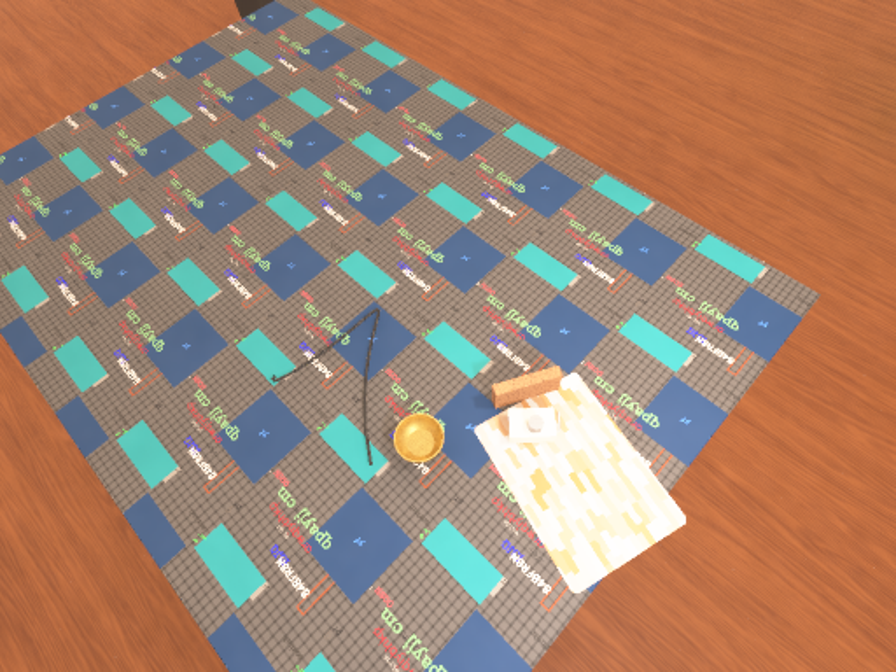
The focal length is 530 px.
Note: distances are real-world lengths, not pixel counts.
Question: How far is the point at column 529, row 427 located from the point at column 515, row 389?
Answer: about 2.6 inches

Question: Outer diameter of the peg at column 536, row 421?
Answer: about 1.0 inches

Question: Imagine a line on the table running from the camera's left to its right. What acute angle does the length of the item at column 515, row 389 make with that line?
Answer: about 16 degrees

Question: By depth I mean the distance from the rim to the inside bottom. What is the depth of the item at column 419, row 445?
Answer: about 1.1 inches

